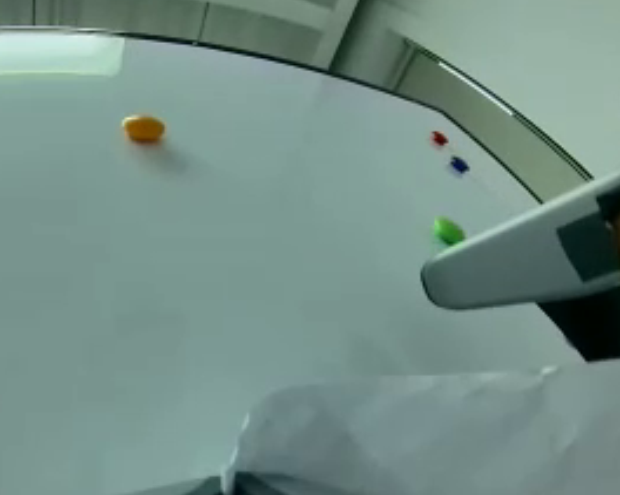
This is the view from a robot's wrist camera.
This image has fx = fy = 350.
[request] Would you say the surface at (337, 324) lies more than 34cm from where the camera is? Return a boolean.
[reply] false
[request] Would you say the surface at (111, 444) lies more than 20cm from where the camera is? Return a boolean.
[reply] false
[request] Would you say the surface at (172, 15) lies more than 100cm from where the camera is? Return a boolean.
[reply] true
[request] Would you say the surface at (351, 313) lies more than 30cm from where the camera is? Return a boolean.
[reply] false
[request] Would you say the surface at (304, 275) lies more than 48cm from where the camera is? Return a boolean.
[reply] false
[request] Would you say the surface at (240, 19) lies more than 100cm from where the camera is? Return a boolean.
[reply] true
